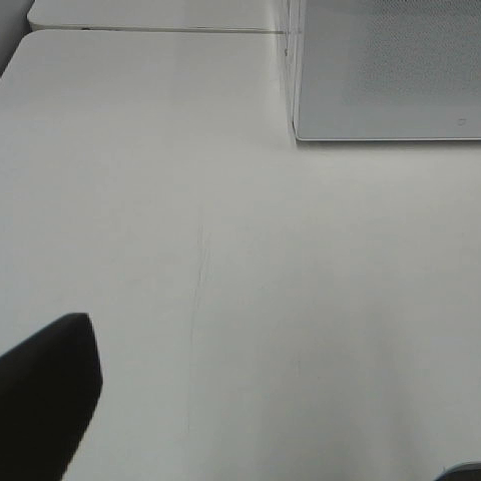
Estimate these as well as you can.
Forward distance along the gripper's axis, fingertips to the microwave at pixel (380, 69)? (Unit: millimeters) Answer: about 394 mm
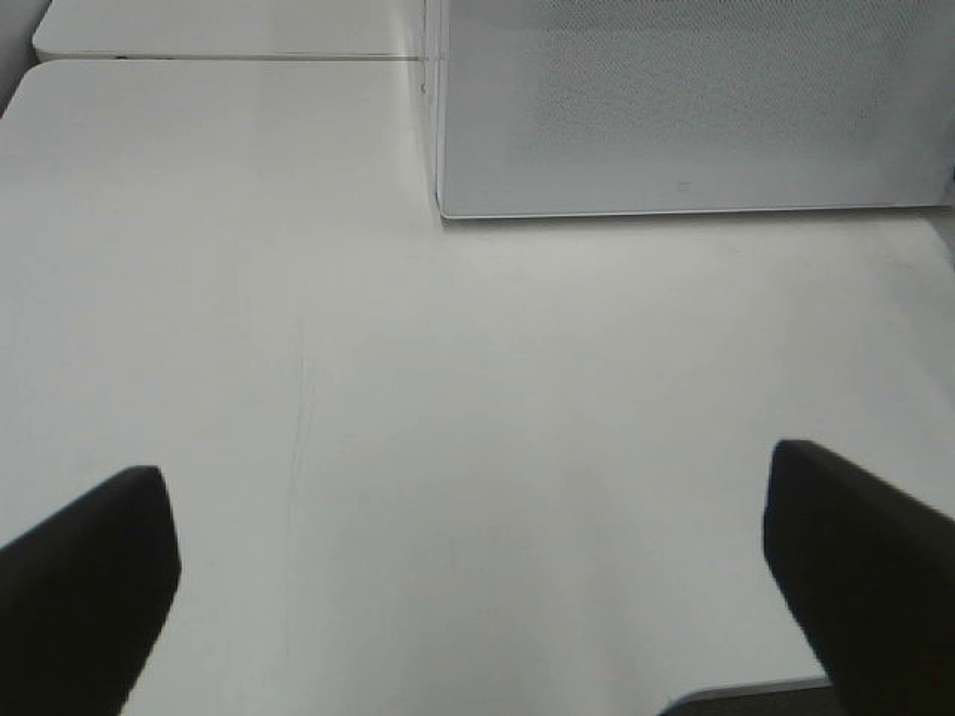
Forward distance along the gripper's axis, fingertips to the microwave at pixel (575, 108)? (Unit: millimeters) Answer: about 387 mm
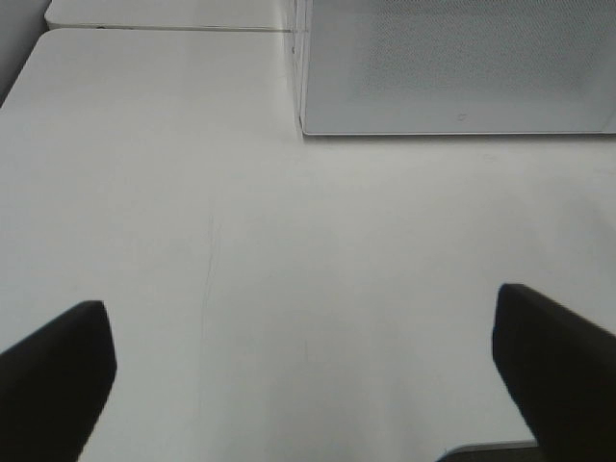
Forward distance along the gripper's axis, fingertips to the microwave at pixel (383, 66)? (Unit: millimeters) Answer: about 394 mm
